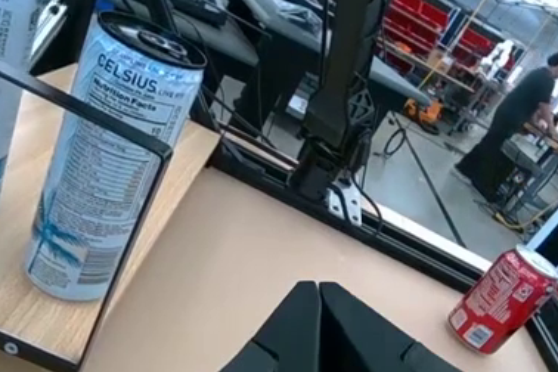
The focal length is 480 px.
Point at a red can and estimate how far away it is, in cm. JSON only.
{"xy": [514, 287], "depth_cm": 50.8}
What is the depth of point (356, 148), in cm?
62.8
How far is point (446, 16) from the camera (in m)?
4.32
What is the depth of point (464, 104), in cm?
461.4
